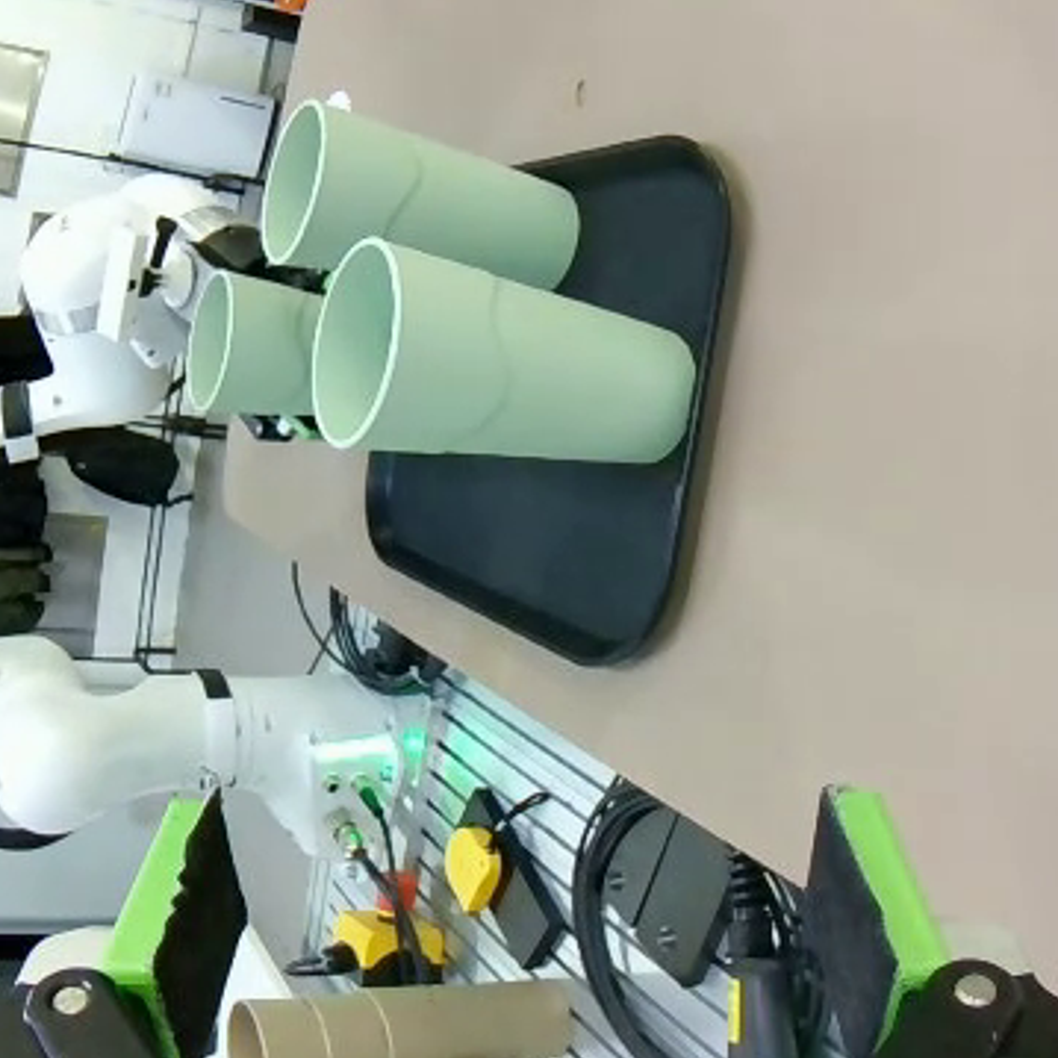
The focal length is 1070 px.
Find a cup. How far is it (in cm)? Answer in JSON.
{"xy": [352, 178], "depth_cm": 49.7}
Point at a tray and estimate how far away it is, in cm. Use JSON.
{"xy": [561, 552], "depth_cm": 56.7}
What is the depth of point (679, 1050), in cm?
65.2
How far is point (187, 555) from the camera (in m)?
4.389
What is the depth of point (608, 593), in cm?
52.6
